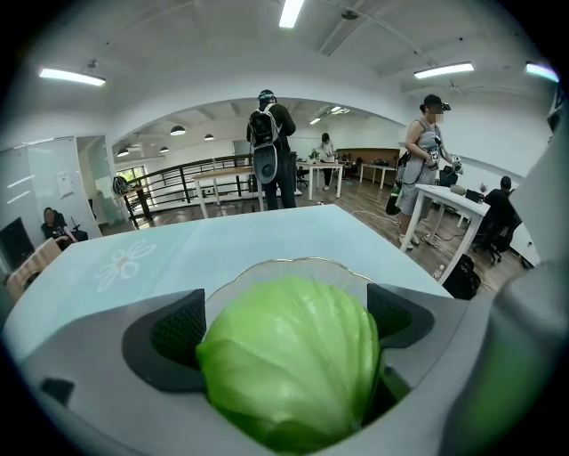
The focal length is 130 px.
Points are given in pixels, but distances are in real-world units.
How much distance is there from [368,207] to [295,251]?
2716 millimetres

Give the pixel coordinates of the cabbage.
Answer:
(294, 357)

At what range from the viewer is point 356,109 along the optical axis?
7.598 ft

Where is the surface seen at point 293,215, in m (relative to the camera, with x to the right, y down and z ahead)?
(0.018, -0.029, 0.309)

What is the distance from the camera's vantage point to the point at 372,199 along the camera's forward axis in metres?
2.852

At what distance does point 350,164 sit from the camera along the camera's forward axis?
5.219 meters

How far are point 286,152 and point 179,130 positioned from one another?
3.884m

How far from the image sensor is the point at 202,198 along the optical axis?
1771mm

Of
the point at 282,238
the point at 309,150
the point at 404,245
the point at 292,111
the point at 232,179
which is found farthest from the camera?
the point at 309,150

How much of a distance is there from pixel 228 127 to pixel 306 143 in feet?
10.824

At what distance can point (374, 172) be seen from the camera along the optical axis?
454.4 centimetres

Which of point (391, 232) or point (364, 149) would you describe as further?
point (364, 149)

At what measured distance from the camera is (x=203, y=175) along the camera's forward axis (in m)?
1.637

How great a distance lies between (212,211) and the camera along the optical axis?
2365 mm

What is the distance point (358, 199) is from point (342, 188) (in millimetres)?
996

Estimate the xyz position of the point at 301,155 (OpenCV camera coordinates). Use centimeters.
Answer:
(68.1, -311.2, 537.6)

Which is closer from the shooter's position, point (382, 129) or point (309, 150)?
point (382, 129)

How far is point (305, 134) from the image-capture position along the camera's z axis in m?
4.992
